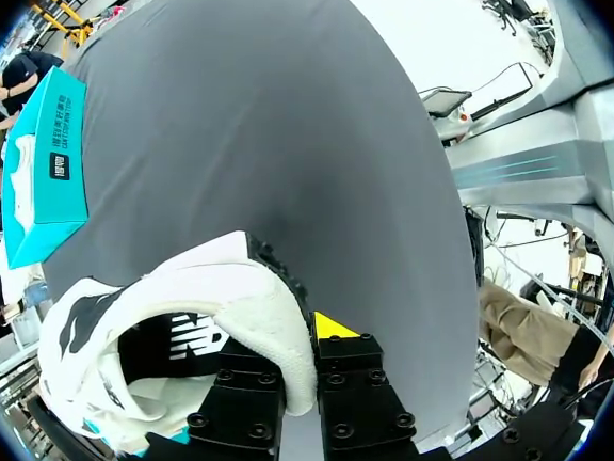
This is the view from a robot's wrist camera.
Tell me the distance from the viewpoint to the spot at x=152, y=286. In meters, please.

About 0.08 m

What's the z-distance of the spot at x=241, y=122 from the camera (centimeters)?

About 29 cm

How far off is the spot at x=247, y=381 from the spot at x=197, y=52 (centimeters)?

About 47 cm

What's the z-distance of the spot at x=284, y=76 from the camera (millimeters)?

About 295 mm

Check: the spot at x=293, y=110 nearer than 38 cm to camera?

Yes

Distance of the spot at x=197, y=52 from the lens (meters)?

About 0.28 m

